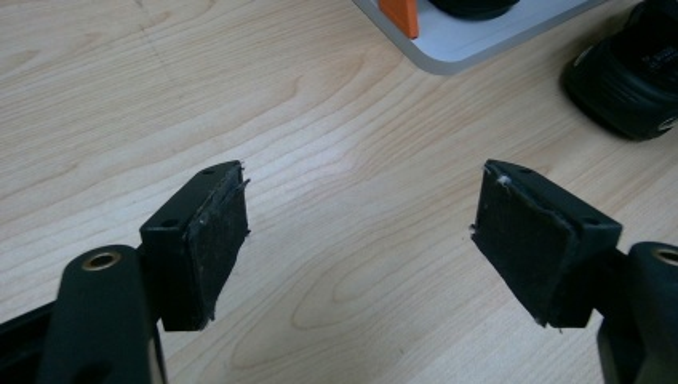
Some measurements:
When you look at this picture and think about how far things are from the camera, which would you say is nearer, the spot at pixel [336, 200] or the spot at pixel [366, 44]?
The spot at pixel [336, 200] is the nearer one.

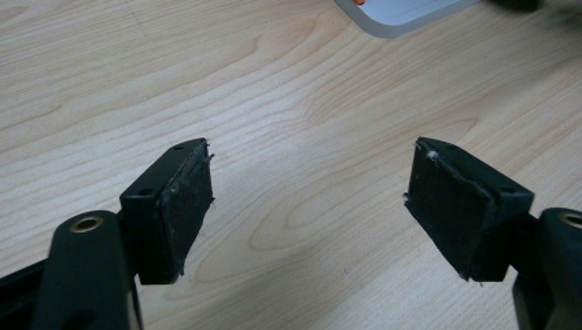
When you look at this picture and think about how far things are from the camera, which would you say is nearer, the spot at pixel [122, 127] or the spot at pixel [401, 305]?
The spot at pixel [401, 305] is the nearer one.

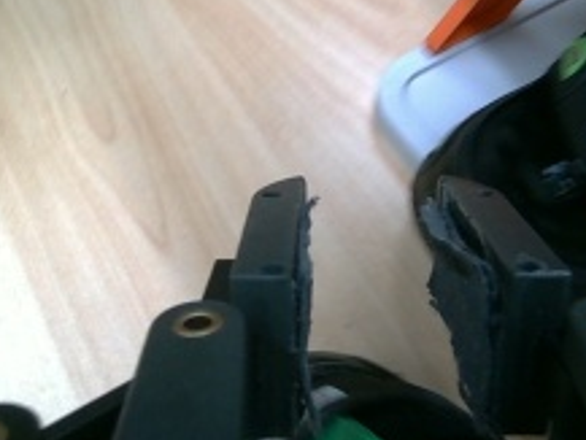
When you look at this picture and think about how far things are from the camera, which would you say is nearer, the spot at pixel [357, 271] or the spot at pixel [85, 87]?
The spot at pixel [357, 271] is the nearer one.

